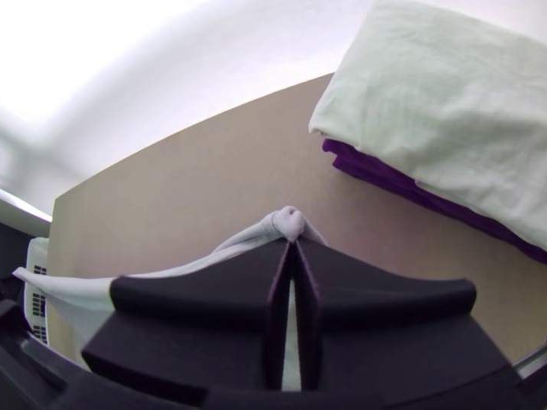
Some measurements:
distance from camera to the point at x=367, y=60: 0.176 m.
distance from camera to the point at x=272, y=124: 0.324 m.
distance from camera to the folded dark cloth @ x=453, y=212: 0.184 m.
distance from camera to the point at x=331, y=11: 0.277 m.
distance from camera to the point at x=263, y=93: 0.354 m.
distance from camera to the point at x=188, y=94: 0.404 m.
